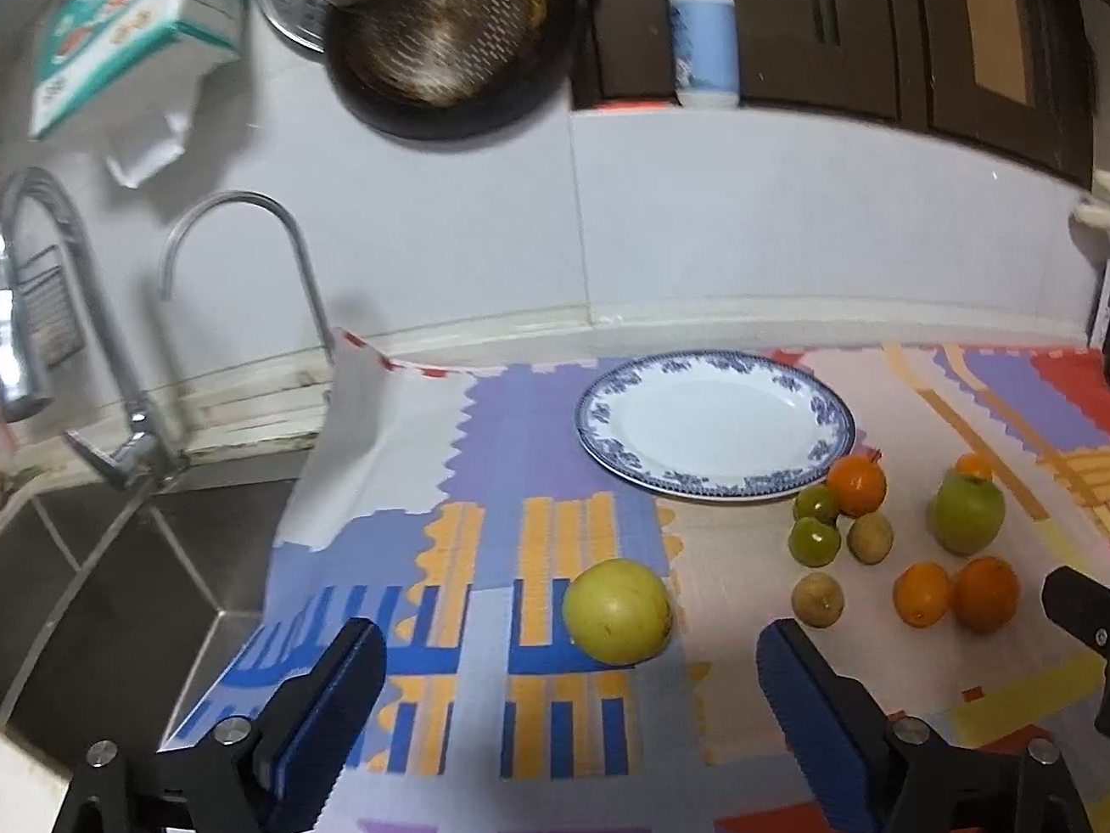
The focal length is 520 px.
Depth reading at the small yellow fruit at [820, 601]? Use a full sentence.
The range from the camera to the small yellow fruit at [820, 601] is 23.0 cm.

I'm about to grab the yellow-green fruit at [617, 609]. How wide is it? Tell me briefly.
Width-wise, the yellow-green fruit at [617, 609] comes in at 4.7 cm.

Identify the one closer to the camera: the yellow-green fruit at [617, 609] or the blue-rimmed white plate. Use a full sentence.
Of the yellow-green fruit at [617, 609] and the blue-rimmed white plate, the lower depth value goes to the yellow-green fruit.

